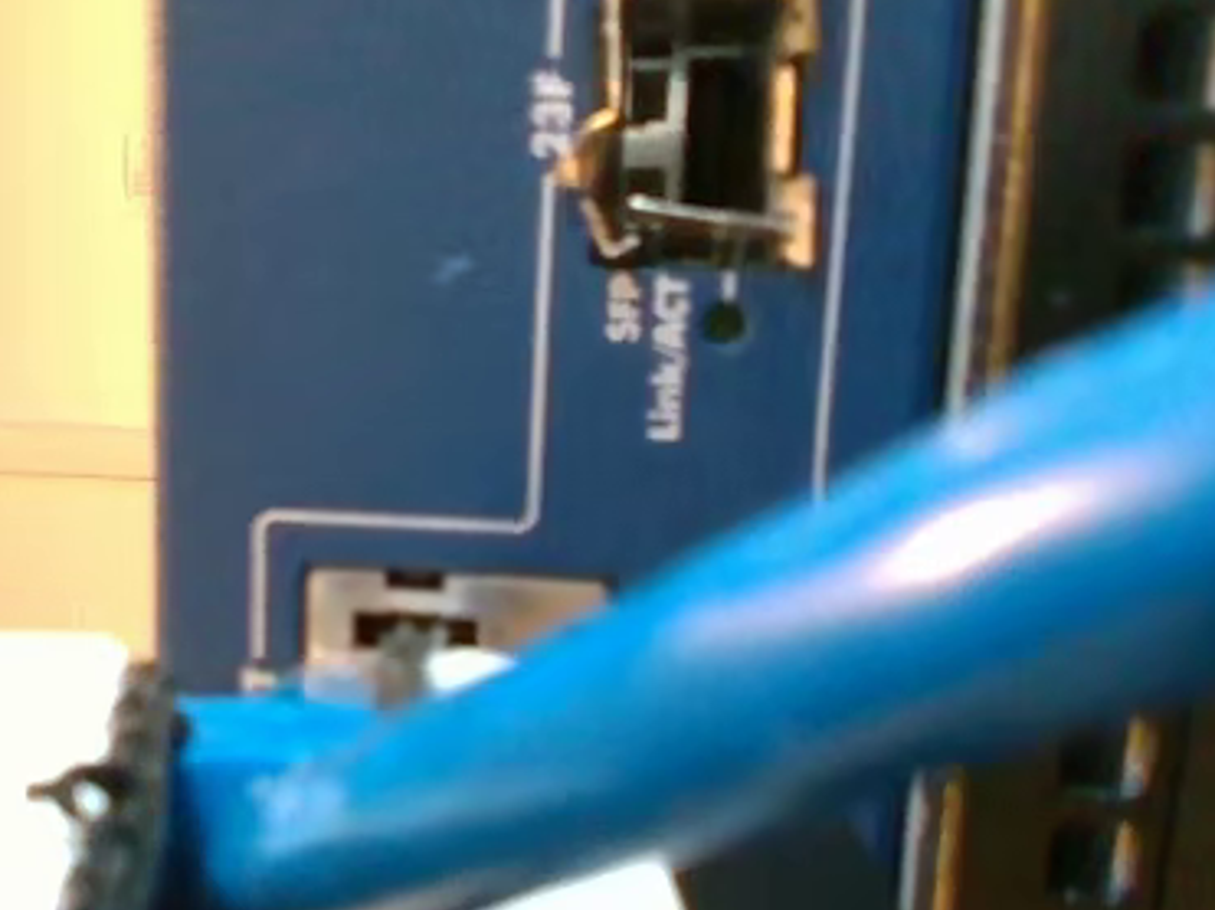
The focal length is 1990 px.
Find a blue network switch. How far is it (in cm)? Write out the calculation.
Pixel: (417, 391)
Opposite edges: (165, 307), (951, 307)
Size in the image = 951 - 165 = 786 px
Physical size ≈ 4.3 cm
Distance from the camera = focal length · physical size / size in the image = 1990 · 4.3 / 786 = 10.9 cm
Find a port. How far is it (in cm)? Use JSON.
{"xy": [709, 31], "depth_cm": 10.4}
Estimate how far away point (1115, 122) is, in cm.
9.4
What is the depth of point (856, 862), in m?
0.090
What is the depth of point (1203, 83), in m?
0.093
